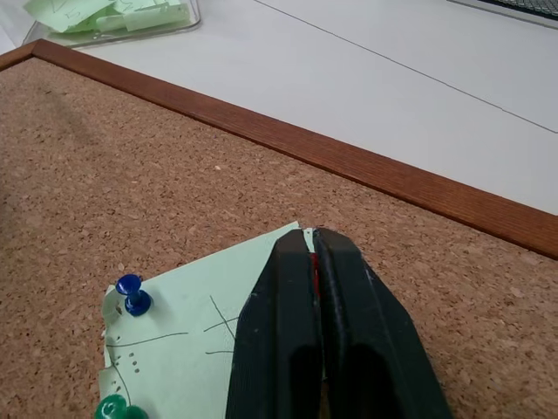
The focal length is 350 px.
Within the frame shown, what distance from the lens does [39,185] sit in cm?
14.5

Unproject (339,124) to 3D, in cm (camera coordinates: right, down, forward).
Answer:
(3.3, -4.4, 17.5)

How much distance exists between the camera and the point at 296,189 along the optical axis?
0.135 metres

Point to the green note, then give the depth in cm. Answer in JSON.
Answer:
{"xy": [192, 349], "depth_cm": 9.6}

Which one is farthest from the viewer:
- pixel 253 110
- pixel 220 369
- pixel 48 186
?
pixel 253 110

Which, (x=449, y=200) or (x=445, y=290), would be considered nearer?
(x=445, y=290)

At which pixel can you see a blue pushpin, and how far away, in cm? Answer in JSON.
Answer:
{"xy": [131, 293], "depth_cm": 9.6}

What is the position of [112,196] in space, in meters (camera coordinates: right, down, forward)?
(-0.066, -0.006, 0.138)

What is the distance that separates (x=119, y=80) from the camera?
0.200 m

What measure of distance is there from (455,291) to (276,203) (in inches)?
2.61

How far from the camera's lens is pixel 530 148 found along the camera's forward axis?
15.5cm

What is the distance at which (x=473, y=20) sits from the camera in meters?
0.251

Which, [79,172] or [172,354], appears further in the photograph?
[79,172]

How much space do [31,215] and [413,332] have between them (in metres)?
0.142

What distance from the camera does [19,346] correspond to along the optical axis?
10.0 centimetres

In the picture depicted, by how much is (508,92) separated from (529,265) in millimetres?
123

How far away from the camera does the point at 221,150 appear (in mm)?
154

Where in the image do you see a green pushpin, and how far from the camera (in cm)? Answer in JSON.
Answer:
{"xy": [114, 407], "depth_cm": 8.3}

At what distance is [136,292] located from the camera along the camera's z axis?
0.097 metres

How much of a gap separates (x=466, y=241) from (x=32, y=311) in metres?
0.142
